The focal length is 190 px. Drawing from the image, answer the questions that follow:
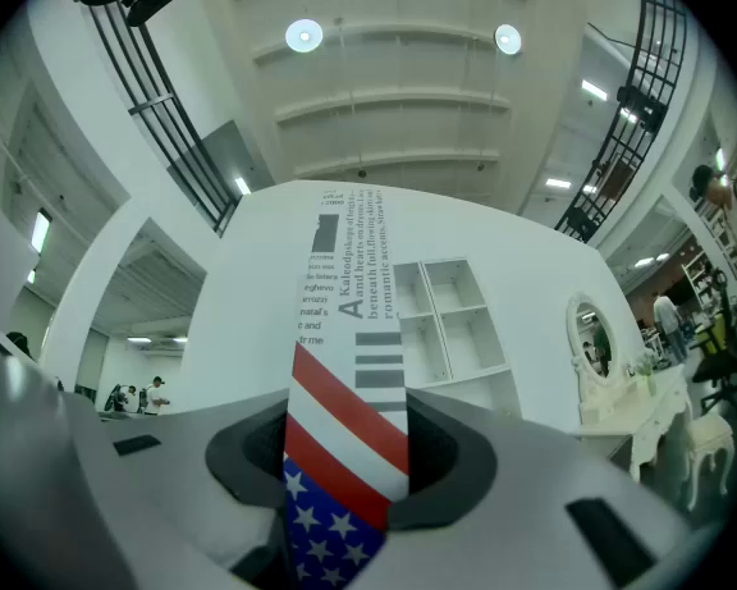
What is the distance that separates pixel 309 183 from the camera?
221.0cm

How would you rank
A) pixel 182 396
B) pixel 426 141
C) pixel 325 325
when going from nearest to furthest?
pixel 325 325, pixel 182 396, pixel 426 141

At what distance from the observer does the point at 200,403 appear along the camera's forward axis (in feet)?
3.109

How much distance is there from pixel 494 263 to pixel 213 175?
3.224m

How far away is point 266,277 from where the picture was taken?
4.689 ft

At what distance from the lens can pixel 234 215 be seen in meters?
2.038

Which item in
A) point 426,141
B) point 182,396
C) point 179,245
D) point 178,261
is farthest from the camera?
point 426,141

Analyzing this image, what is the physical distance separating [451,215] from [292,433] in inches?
76.30

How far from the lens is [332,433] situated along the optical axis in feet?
0.228

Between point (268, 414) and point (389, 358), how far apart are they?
58mm

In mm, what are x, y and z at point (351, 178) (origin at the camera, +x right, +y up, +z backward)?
(-432, 3163, -4785)

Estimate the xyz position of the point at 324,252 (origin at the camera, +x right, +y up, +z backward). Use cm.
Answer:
(-2.6, 2.5, -11.0)

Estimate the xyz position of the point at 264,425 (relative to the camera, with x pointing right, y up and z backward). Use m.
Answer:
(-0.040, -0.052, -0.062)

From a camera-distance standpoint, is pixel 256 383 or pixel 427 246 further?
pixel 427 246

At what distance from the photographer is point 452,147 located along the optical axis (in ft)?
14.026

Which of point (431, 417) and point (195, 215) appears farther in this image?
point (195, 215)

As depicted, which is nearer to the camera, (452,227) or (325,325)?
(325,325)

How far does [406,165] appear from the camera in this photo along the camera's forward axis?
4.587 meters

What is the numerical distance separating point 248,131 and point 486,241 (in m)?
3.985

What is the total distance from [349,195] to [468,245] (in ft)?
5.217

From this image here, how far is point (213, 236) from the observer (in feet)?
5.353

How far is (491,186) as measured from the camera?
5.093 metres

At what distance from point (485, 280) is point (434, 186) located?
5.010 metres
